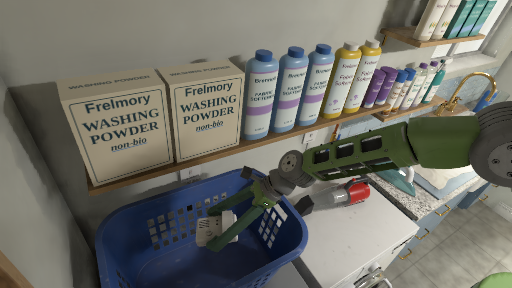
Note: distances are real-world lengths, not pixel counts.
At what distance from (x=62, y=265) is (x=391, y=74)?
49.12 inches

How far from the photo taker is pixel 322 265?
1.037 m

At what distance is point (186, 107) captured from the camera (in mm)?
663

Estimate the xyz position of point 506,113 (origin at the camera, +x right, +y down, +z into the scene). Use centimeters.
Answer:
(37.5, -4.6, 40.0)

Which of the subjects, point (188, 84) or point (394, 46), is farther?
point (394, 46)

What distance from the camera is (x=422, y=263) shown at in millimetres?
2036

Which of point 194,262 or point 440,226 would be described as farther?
point 440,226

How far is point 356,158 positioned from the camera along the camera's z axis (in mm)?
520

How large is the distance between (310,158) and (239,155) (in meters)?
0.622

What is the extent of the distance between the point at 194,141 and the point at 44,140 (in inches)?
16.17

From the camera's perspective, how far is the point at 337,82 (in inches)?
36.66

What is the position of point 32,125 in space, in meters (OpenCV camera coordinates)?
(-0.583, -0.048, 0.697)

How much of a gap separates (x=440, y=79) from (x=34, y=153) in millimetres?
1708

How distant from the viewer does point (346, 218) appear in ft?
4.029

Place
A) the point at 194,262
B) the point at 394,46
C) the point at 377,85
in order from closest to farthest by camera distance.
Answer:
the point at 194,262 < the point at 377,85 < the point at 394,46

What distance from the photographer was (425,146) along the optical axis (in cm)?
44.6

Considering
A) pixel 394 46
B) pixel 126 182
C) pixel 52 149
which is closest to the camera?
pixel 126 182

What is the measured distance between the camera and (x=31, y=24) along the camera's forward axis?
58.1 centimetres

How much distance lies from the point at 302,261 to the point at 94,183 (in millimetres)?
787

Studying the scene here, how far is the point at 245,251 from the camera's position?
104.4 centimetres

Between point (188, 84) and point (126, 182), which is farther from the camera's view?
point (126, 182)

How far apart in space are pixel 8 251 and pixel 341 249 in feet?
3.418

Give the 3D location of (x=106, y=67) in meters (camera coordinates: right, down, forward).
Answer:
(-0.396, -0.203, 0.707)
